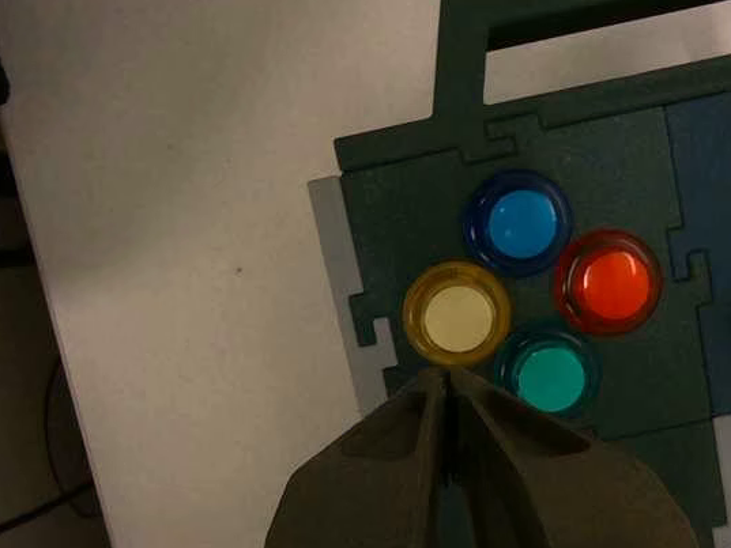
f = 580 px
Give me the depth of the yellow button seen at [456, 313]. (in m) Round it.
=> 0.17 metres
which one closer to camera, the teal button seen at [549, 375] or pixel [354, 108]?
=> The teal button seen at [549, 375]
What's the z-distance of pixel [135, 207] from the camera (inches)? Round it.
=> 11 inches
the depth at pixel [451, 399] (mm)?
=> 125 millimetres
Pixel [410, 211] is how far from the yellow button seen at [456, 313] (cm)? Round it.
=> 3 centimetres
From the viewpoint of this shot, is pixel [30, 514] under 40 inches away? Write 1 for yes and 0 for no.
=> 1
